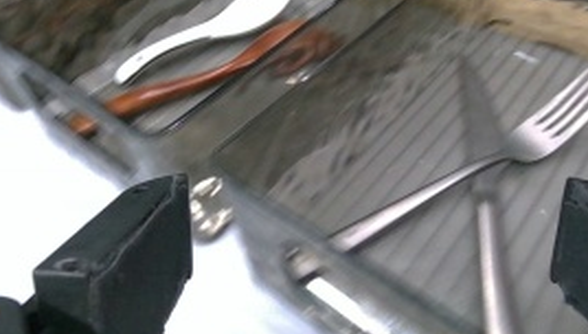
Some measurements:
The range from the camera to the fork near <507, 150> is 24.4 cm.
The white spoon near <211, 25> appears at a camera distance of 34.0 cm.
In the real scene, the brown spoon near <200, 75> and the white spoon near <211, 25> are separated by 5.2 cm, point to point.
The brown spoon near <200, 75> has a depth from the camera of 30.8 cm.
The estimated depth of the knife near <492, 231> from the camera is 21.2 cm.
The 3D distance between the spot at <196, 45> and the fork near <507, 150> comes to 22.0 cm.
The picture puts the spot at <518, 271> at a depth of 20.5 cm.
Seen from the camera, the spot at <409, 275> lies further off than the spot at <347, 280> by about 6.8 cm.
